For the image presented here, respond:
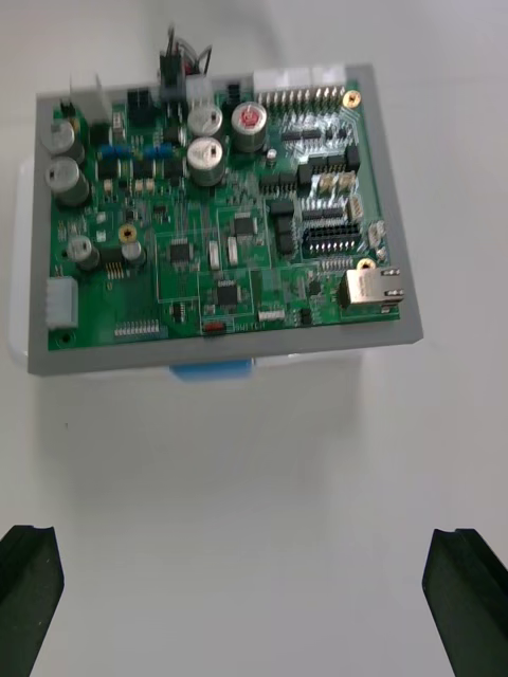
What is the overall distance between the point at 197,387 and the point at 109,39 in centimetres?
36.9

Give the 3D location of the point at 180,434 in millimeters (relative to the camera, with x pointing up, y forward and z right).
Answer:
(-76, 334, -54)

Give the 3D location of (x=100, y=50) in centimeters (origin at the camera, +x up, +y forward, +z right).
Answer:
(29.4, 41.8, -15.0)

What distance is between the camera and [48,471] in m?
0.329

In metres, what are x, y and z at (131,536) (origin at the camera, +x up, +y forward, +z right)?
(-0.151, 0.317, -0.089)

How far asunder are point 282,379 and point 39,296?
0.196 m

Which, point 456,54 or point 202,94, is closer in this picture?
point 202,94

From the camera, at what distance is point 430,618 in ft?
0.973

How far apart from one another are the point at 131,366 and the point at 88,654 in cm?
24.3

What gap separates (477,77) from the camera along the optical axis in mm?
399

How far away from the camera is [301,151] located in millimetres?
219

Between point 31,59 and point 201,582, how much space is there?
1.682 feet

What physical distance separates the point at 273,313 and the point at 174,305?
0.049 metres

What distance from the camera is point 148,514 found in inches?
12.61

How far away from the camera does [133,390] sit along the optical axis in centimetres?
34.3

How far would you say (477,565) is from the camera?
0.082 meters

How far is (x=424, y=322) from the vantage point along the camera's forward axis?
0.342 metres

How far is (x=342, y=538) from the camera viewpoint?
0.312 metres

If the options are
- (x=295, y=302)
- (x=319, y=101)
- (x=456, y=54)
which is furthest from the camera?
(x=456, y=54)

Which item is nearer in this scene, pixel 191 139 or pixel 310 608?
pixel 191 139

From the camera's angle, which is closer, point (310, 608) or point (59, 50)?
point (310, 608)

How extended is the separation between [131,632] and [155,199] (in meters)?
0.302

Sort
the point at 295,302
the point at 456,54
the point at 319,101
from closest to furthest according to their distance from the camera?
1. the point at 295,302
2. the point at 319,101
3. the point at 456,54
